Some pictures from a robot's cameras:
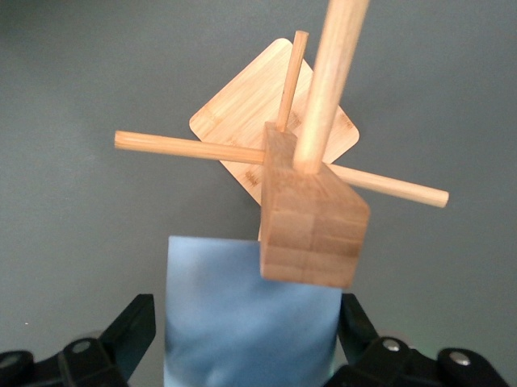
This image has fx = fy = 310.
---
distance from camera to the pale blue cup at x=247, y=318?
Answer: Around 12.2 centimeters.
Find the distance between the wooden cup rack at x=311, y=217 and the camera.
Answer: About 8.0 centimeters from the camera.
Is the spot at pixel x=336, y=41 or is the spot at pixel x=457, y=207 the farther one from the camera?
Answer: The spot at pixel x=457, y=207 is the more distant one.
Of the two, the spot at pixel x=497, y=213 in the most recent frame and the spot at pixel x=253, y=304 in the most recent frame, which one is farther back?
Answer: The spot at pixel x=497, y=213 in the most recent frame is the more distant one.
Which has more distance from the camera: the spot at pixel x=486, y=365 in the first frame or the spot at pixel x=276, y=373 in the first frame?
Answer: The spot at pixel x=276, y=373 in the first frame lies farther out.
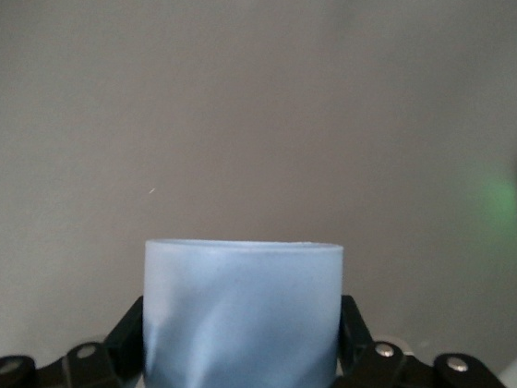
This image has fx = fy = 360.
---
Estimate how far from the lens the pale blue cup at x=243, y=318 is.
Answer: Around 11.6 centimeters.
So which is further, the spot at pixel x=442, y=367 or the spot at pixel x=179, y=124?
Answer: The spot at pixel x=179, y=124, it's more distant.
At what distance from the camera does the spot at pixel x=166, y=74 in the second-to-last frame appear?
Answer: Approximately 39.1 centimeters.
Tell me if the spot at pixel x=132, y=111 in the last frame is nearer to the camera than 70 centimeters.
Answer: Yes.
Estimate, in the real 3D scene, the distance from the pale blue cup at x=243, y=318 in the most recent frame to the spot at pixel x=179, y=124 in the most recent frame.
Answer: 40.7 centimeters or so.
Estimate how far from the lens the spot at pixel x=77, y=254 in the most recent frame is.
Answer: Estimated at 53.7 centimeters.
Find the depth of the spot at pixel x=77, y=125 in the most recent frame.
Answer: It's 47.9 centimeters away.
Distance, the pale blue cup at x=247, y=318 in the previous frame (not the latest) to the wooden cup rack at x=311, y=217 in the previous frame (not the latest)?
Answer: Looks like 6.2 centimeters.
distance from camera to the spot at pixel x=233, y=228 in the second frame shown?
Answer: Roughly 53.6 centimeters from the viewpoint.
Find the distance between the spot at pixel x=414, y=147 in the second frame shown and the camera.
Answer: 51.1 centimeters from the camera.
